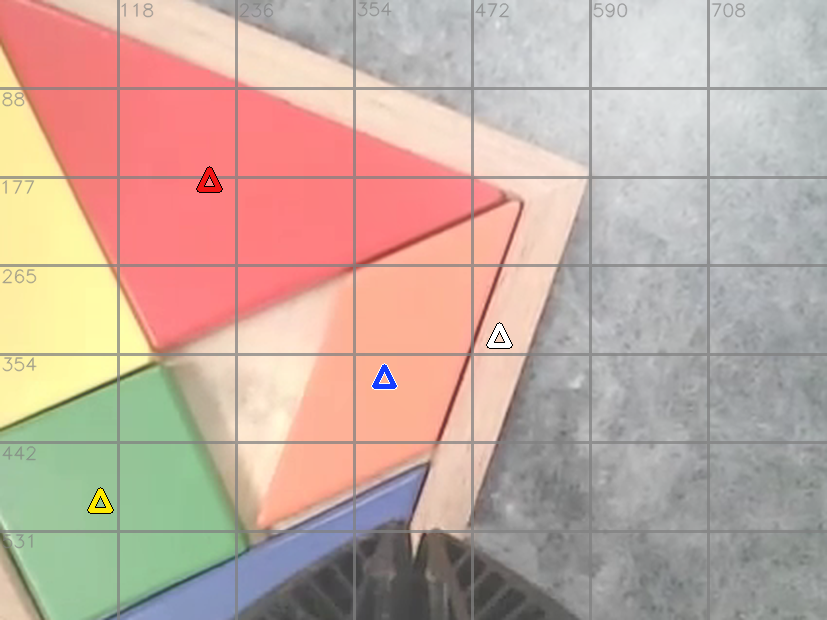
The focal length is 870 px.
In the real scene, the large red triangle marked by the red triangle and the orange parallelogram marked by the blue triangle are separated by 1.8 inches, point to point.
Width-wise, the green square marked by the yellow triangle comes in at 1.4 inches.
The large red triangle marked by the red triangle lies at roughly 6.0 inches from the camera.
